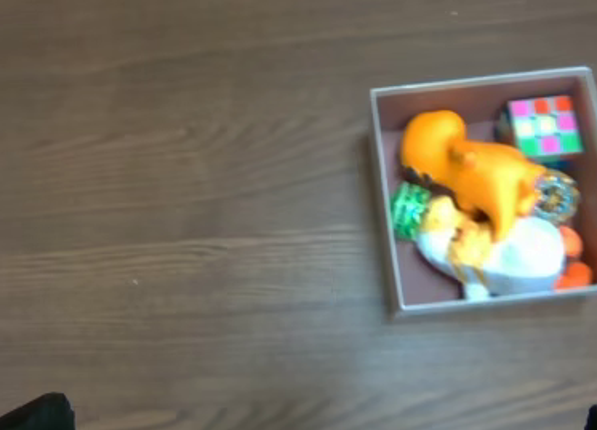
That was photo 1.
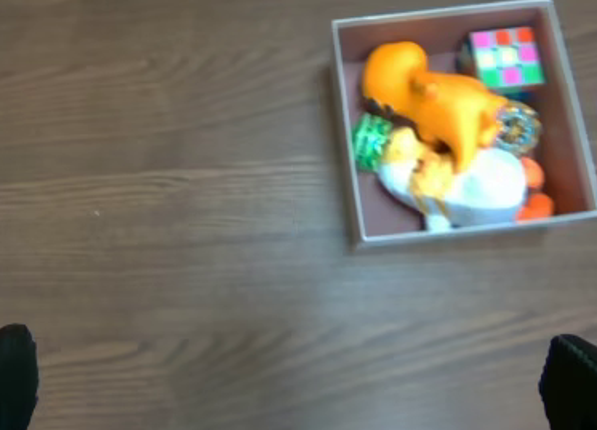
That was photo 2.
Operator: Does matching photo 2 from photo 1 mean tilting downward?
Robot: Yes.
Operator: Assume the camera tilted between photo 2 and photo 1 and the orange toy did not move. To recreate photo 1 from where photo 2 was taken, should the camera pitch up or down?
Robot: Up.
